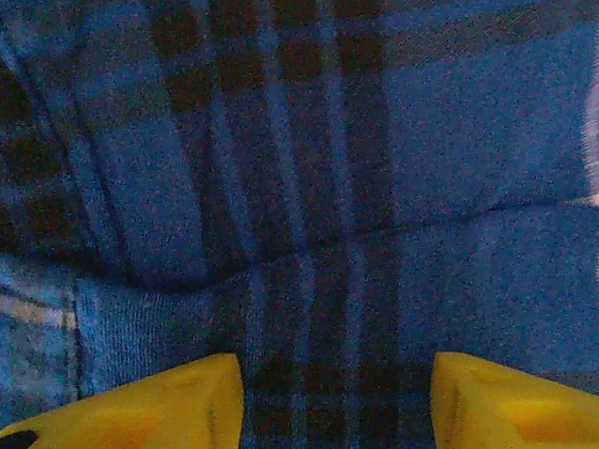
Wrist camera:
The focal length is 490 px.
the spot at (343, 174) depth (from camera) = 9.4cm
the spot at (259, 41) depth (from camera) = 8.8cm
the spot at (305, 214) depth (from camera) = 9.6cm
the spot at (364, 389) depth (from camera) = 10.2cm
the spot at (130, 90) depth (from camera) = 9.0cm
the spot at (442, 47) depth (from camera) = 8.6cm
